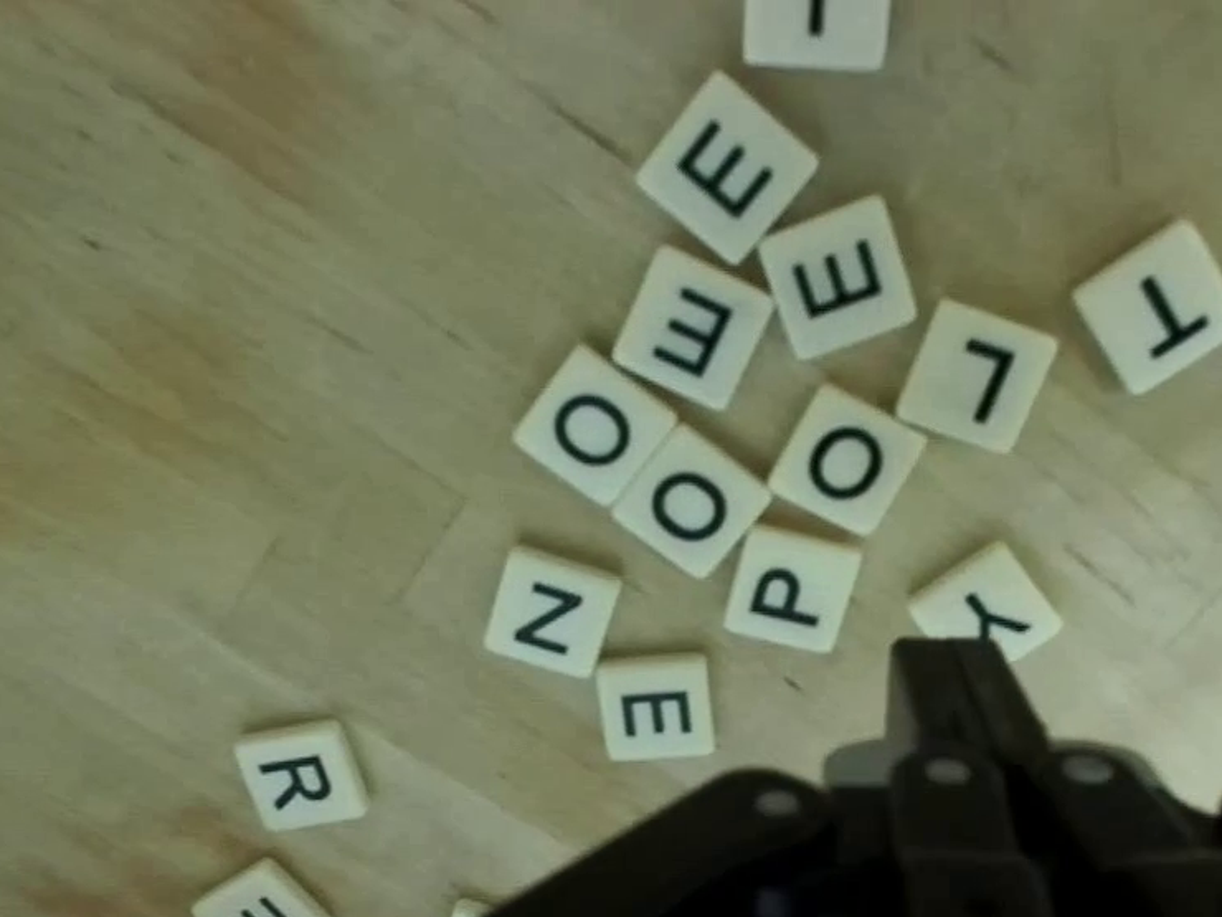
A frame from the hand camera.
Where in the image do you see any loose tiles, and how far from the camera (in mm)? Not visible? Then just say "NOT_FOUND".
(689, 501), 187 mm

